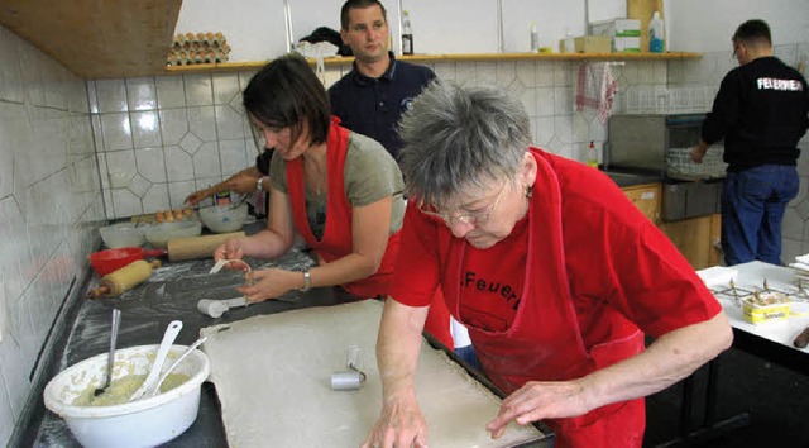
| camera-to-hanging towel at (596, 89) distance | 4.81 meters |
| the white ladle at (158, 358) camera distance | 1.71 meters |
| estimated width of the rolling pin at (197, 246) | 0.07 meters |
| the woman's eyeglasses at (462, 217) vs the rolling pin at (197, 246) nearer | the woman's eyeglasses |
